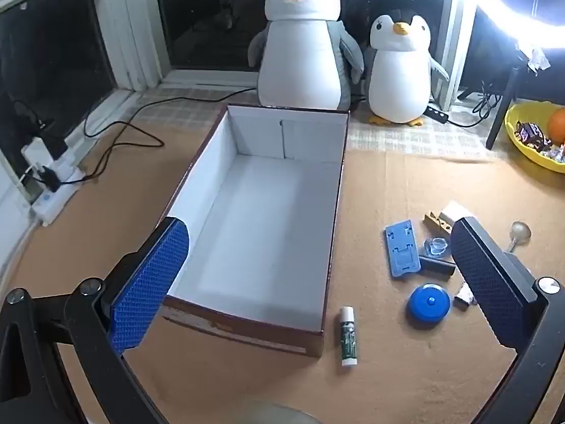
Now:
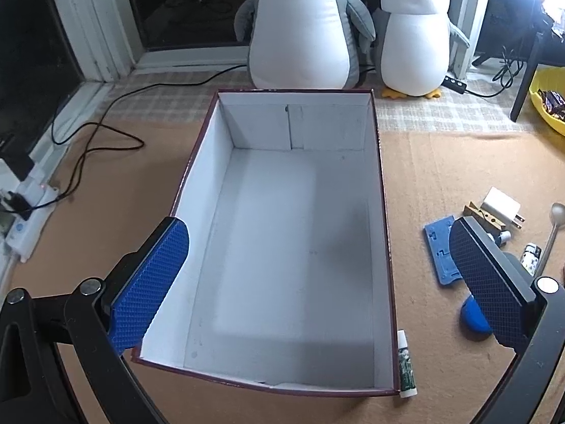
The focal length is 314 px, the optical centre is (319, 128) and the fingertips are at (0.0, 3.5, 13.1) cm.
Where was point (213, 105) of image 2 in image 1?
[220, 116]
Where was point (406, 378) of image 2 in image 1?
[348, 348]
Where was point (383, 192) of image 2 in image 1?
[338, 195]
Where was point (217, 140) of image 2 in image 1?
[222, 146]
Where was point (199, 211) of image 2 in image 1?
[200, 196]
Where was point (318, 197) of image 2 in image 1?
[299, 198]
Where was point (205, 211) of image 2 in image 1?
[205, 202]
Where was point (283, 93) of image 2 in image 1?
[278, 109]
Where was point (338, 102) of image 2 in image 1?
[321, 120]
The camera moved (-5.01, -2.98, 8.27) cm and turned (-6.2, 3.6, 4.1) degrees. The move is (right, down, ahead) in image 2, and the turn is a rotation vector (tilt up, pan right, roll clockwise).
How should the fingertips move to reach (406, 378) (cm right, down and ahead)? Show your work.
Same point in image 1: (348, 348)
Lens distortion: too large to triangulate
Depth by eye: about 20.7 cm
Right of the camera: about 7.8 cm
Down from the camera: about 22.3 cm
Offset = (right, down, depth) - fingertips = (7.8, 22.3, 20.7) - (0.0, 3.5, 13.1) = (7.8, 18.8, 7.6) cm
If I closed now, would that point be between the fingertips? no
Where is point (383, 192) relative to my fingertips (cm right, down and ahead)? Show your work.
Same point in image 1: (338, 195)
Lens distortion: small
Corrected for the turn = (338, 195) rotated by (6.2, -3.6, -4.1) degrees = (322, 159)
Parallax in x = 322 - 383 = -61 px
Pixels from centre = 322 - 319 = 3 px
Depth = (focal length * move right - pixels from centre * move ahead) / parallax = (314 * (-5.01) - 3 * 8.27) / (-61) = (-1573.14 - 24.81) / (-61) = -1597.95 / (-61) = 26.2 cm
Right of the camera: about 5.4 cm
Down from the camera: about 5.5 cm
Offset = (right, down, depth) - fingertips = (5.4, 5.5, 26.2) - (0.0, 3.5, 13.1) = (5.4, 2.0, 13.1) cm
If I closed now, would that point be between the fingertips? no
